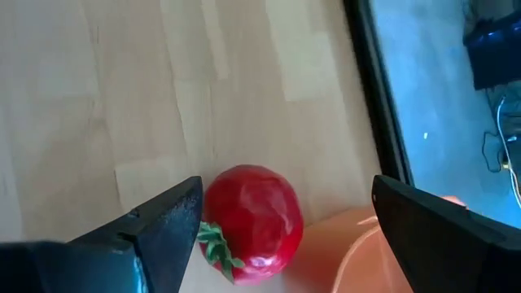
Q: Sideways distance, fingertips to the tomato?
A: left by 1.4 centimetres
Q: How far in front of the end effector tip, along its axis, is the tomato?
A: 2.0 centimetres
Q: Looking at this wrist-camera photo, should the end effector go up or down to be pointed right at the tomato?
A: down
